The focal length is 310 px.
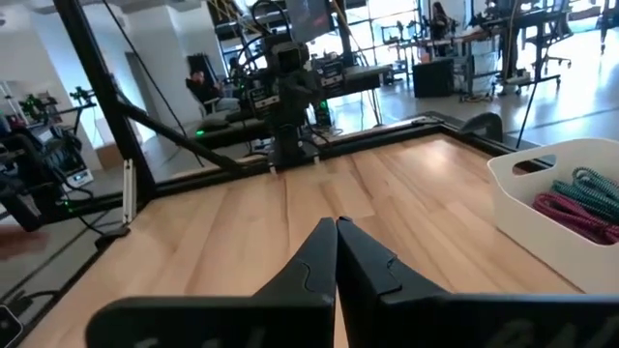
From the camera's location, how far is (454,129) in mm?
705

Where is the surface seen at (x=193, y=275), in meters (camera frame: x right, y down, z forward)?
(-0.154, 0.136, 0.427)

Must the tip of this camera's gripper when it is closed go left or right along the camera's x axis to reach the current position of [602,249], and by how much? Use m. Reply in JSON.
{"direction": "right", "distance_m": 0.212}

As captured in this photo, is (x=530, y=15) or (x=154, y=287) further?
(x=530, y=15)

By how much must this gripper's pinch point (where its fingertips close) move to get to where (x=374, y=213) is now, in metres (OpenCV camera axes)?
(0.092, 0.038, 0.369)

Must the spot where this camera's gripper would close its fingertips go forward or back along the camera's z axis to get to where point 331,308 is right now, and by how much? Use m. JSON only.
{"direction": "back", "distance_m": 0.073}

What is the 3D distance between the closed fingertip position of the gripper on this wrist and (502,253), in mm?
316

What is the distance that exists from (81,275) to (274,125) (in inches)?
17.89

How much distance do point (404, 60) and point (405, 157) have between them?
4669mm

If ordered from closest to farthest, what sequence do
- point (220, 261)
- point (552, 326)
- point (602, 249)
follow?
point (552, 326) → point (602, 249) → point (220, 261)

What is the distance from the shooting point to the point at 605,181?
33.8 centimetres

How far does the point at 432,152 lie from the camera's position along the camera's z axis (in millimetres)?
657

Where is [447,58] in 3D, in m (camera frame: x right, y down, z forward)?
(2.039, -1.710, 4.555)

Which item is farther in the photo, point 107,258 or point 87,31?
point 87,31

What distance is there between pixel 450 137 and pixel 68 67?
458.1 cm

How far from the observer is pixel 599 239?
0.30 m

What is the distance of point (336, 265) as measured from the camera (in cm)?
7.3

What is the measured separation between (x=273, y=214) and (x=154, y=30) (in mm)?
5060

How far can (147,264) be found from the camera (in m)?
0.48

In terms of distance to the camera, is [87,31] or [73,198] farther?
[73,198]

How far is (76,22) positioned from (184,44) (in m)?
4.58

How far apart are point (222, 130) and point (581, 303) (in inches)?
42.92

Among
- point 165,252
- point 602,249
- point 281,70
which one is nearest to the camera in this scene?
point 602,249

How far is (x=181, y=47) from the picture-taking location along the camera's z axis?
4.66 meters

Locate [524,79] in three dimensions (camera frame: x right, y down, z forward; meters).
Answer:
(2.777, -1.228, 3.981)

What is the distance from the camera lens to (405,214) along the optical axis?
0.46m

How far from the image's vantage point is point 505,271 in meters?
0.32
